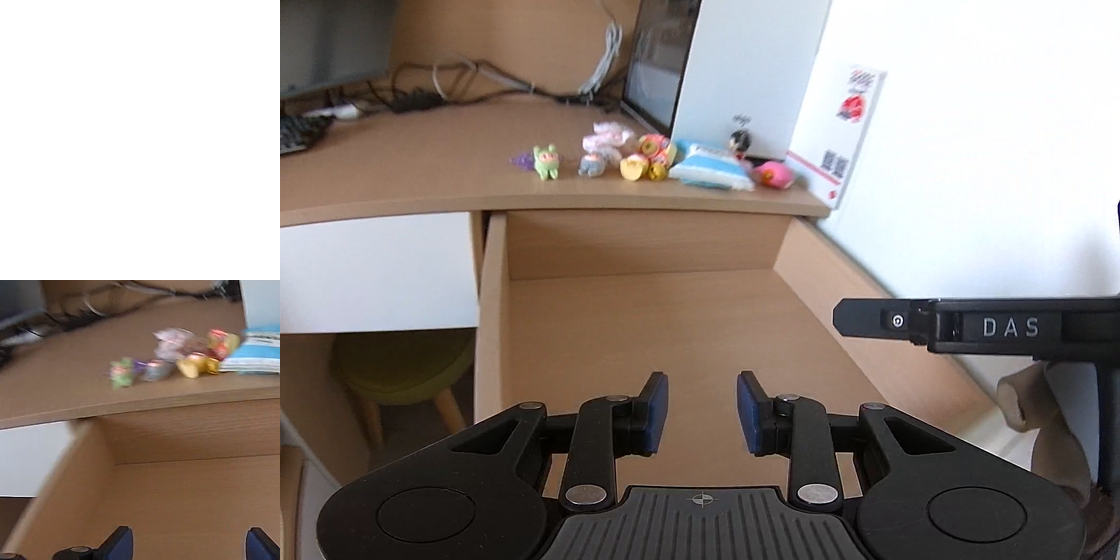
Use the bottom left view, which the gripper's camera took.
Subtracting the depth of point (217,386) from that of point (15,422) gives 4.7 in.
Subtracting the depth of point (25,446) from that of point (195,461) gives -3.0 in.
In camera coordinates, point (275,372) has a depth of 15.4 in.
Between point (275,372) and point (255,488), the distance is 5.9 in.
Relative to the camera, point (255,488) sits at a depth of 15.5 in.
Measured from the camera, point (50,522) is 14.9 in away.
